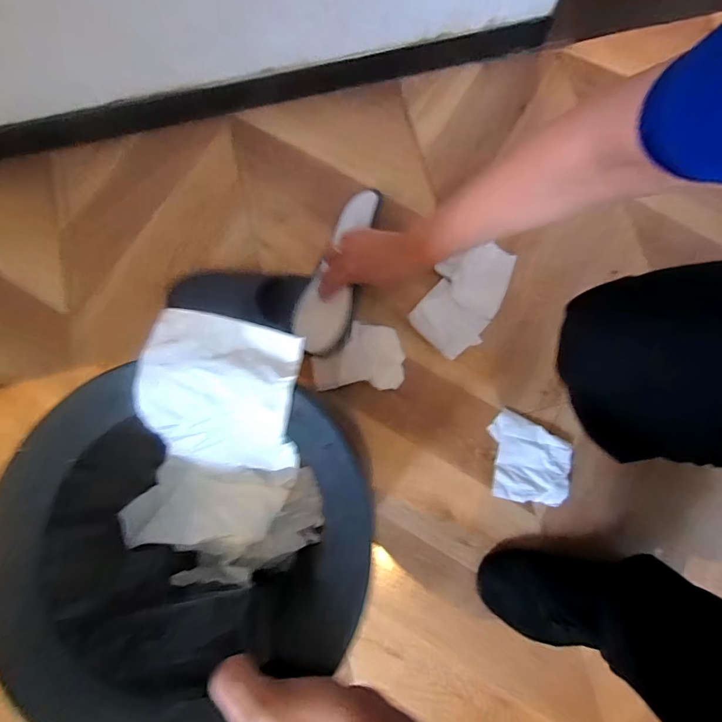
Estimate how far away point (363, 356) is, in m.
0.554
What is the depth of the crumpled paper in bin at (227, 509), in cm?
37.8
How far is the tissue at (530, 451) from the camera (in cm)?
55.4
